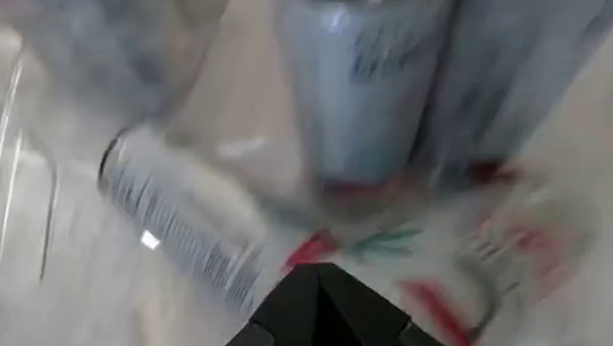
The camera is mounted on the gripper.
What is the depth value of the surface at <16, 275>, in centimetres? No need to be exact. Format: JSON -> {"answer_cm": 26}
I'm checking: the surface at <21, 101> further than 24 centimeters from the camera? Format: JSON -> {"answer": true}
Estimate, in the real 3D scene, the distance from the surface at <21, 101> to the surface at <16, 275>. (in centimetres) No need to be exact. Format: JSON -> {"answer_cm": 13}
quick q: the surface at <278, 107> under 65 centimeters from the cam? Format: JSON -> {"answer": true}
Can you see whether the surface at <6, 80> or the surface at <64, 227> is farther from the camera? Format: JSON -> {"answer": "surface at <6, 80>"}
